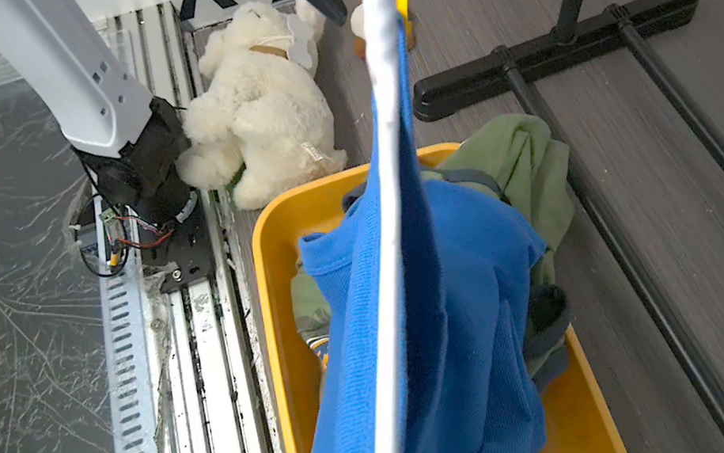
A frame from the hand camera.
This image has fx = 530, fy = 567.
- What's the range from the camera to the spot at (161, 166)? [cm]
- The camera is 51.5 cm from the spot at (161, 166).
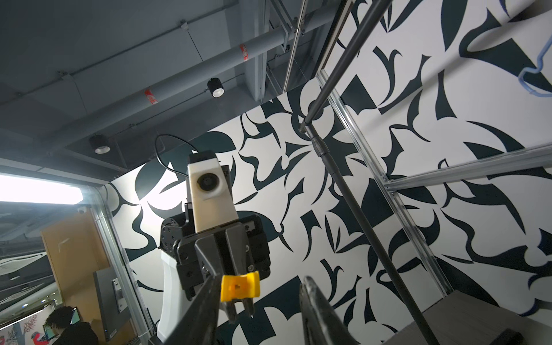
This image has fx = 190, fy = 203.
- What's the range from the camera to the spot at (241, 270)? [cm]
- The camera is 16.9 cm from the spot at (241, 270).
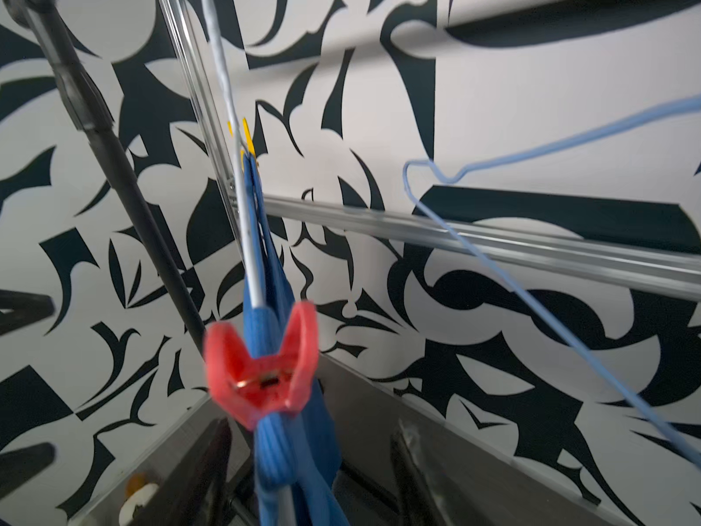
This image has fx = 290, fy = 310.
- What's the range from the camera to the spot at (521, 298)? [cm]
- The camera is 43.5 cm from the spot at (521, 298).
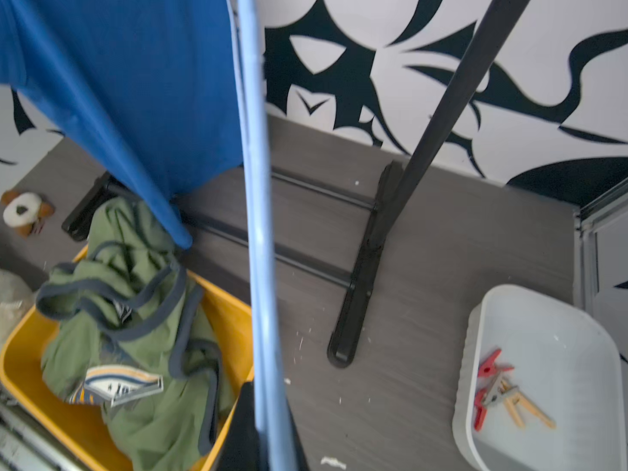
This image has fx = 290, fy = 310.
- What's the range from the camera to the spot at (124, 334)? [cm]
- The camera is 33.2 cm from the spot at (124, 334).
